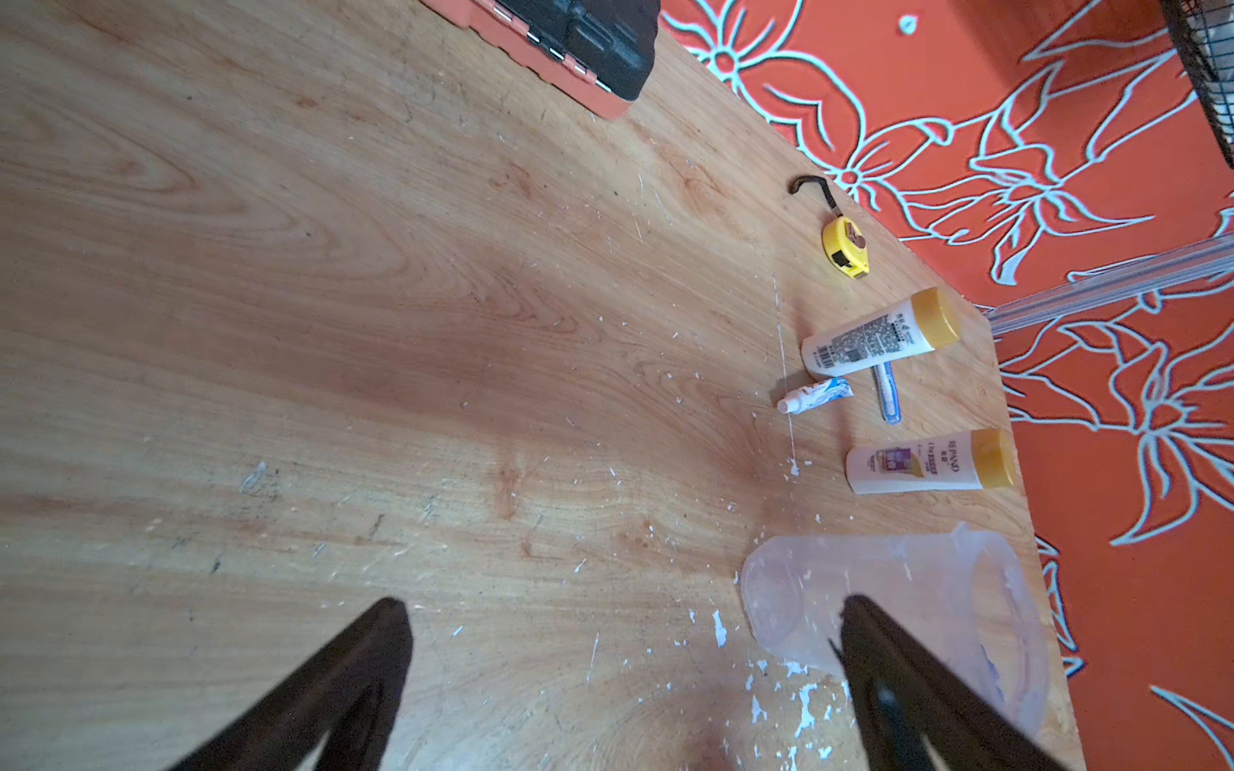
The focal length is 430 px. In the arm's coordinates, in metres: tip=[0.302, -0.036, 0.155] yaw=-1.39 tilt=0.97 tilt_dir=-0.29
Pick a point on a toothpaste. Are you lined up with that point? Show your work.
Toothpaste: at (815, 396)
Spot straight below the gripper: (460, 579)
Offset right in the image ≈ 0.277 m
Offset up in the image ≈ 0.127 m
Image right, in the arm's axes = (cos(yaw), sin(yaw)) = (cos(-1.39), sin(-1.39)) = (0.180, -0.984)
Image up, in the arm's axes = (-sin(yaw), cos(yaw)) = (0.984, 0.180)
Move = offset right · image right + offset up · image up = 0.277 · (0.180, -0.984) + 0.127 · (0.984, 0.180) = (0.175, -0.250) m
Target = tip + move = (0.302, -0.036) + (0.175, -0.250) = (0.477, -0.286) m
Length of the move = √(0.175² + (-0.250)²) = 0.305 m
Lined up (within 0.02 m)? 0.305 ≥ 0.02, so no
